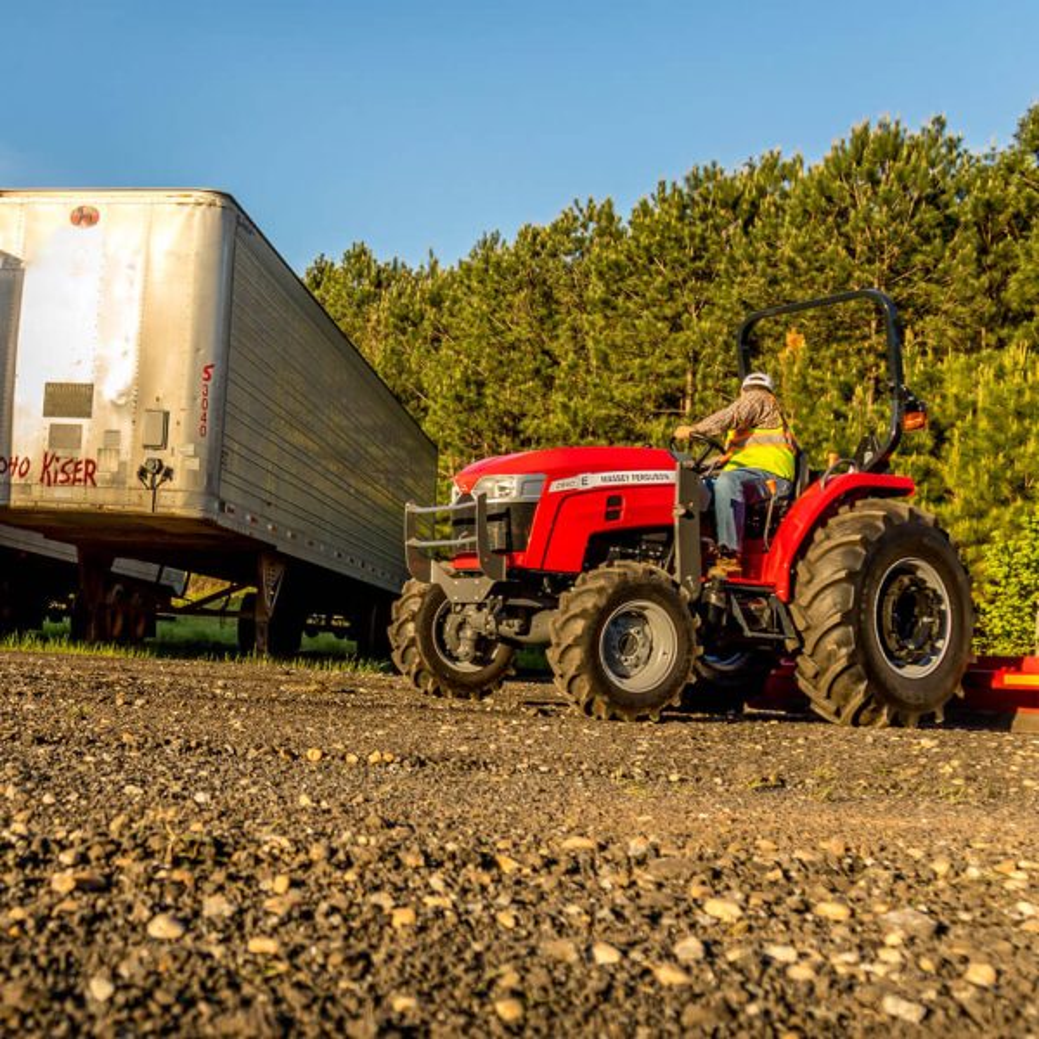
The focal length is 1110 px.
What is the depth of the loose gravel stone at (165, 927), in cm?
236.9
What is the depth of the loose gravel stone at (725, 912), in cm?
267.8
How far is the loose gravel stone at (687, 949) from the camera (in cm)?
242.0
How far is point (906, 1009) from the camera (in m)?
2.158
